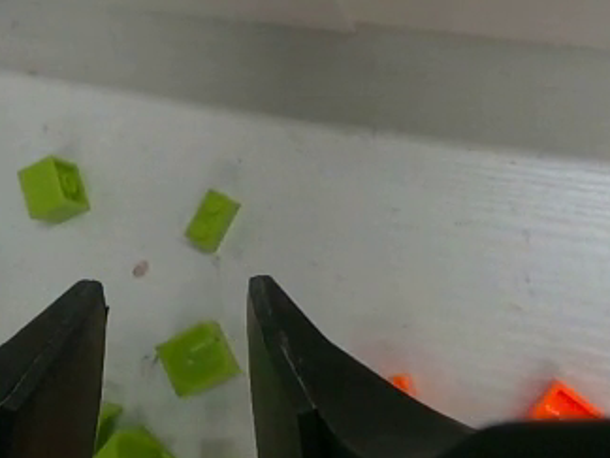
- the block @ 200,362 est. width (mm): 18
- estimated depth of the block @ 200,362 (mm): 201
